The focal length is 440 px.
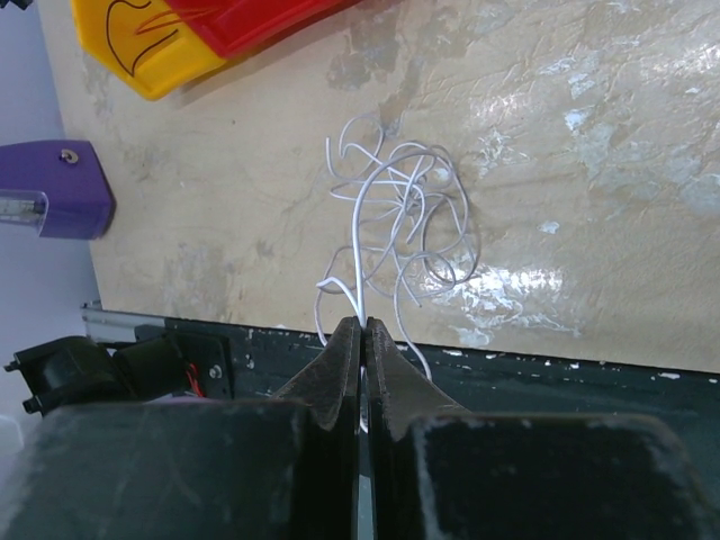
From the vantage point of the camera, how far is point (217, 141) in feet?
1.293

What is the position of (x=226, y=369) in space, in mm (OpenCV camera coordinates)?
(-142, 92, 440)

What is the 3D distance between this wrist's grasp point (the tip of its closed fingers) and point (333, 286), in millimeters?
191

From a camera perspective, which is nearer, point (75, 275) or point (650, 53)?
point (650, 53)

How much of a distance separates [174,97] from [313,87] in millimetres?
189

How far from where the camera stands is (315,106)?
12.42 inches

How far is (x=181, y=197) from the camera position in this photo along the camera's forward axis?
451 mm

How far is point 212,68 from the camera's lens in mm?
342

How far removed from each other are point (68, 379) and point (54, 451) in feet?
1.418

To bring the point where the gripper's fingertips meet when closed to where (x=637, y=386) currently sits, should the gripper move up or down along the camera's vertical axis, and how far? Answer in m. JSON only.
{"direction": "down", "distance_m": 0.036}

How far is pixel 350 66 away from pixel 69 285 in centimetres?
60.9

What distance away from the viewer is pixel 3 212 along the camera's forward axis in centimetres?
49.9

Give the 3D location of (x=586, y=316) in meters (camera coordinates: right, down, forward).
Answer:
(0.113, 0.021, 0.228)

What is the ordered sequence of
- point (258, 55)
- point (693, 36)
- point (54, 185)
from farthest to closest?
point (54, 185), point (258, 55), point (693, 36)

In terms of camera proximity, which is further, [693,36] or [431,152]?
[431,152]

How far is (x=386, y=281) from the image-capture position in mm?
306

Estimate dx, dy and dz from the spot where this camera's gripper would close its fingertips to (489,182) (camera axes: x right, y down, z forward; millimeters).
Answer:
(69, -70, 97)

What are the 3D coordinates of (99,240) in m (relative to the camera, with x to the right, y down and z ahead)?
(-0.371, -0.051, 0.604)

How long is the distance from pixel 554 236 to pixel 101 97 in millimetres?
541

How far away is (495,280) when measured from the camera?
0.256 metres

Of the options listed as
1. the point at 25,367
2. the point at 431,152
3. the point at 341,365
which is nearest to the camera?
the point at 341,365

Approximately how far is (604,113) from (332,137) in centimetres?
17.4

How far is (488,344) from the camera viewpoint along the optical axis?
10.49 inches

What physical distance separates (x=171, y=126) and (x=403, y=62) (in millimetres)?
278

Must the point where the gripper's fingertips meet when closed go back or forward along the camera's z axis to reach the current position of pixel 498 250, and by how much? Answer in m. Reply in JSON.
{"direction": "forward", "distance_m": 0.102}

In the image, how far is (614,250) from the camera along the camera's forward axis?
214 millimetres
